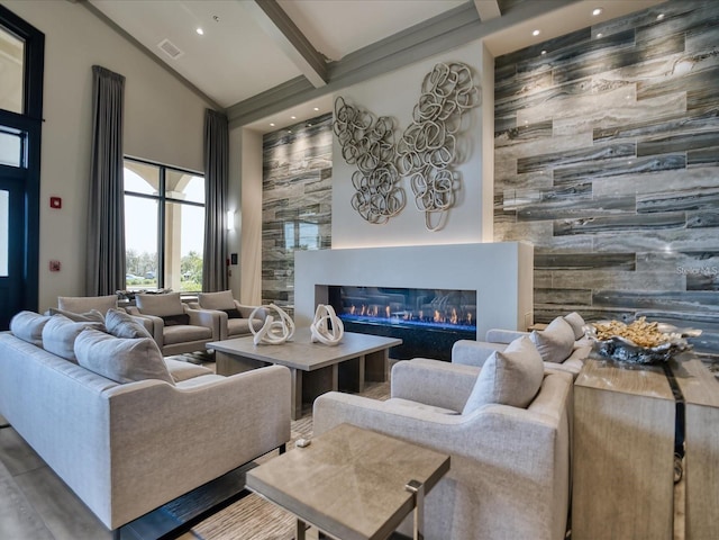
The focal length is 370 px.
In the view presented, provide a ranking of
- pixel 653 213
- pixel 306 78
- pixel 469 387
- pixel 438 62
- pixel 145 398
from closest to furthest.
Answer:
pixel 145 398, pixel 469 387, pixel 653 213, pixel 438 62, pixel 306 78

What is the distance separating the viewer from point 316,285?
5754 millimetres

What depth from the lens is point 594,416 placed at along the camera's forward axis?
4.65 feet

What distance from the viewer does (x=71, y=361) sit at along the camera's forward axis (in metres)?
2.03

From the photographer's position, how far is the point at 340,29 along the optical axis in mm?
4930

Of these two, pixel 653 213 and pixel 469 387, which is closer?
pixel 469 387

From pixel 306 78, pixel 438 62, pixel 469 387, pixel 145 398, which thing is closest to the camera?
pixel 145 398

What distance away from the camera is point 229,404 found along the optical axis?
1936 mm

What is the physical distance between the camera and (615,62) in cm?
397

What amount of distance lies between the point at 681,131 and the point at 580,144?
0.86 m

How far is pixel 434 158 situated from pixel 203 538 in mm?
4293

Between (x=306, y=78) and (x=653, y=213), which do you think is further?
(x=306, y=78)

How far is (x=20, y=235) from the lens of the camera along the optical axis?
4867mm

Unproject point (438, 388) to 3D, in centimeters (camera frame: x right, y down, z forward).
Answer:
(48, 71, 223)

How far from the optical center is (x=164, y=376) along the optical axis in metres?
1.84

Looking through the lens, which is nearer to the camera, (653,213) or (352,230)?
(653,213)

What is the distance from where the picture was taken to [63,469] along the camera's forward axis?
1812 millimetres

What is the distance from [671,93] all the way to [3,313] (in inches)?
317

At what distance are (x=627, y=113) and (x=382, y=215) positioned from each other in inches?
115

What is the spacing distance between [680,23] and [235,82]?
6.04m

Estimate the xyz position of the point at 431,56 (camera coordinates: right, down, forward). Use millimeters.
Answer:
(916, -2691, 4684)

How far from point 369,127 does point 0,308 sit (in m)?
5.36

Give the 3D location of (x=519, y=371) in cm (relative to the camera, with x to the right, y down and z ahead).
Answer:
(63, 40, 146)
